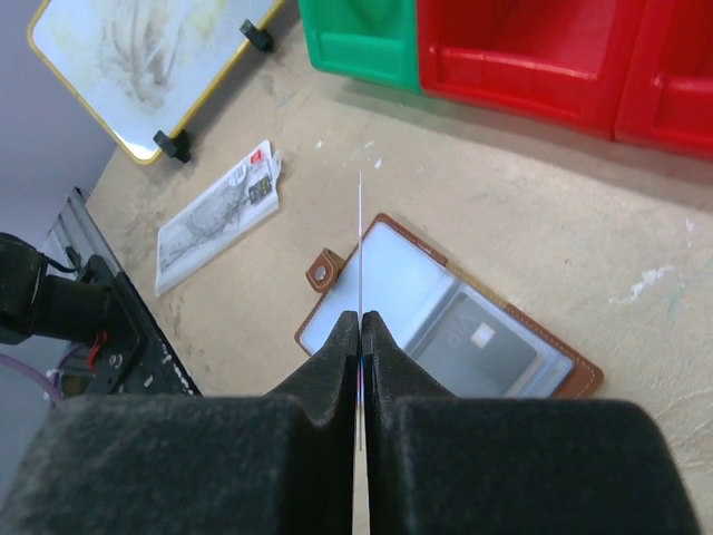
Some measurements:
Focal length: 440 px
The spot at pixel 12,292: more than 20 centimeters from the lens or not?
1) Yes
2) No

1) Yes

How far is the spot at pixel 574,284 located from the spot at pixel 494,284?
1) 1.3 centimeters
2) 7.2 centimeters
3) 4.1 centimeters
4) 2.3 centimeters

3) 4.1 centimeters

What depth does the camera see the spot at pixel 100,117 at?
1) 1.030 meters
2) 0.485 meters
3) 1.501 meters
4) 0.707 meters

2) 0.485 meters

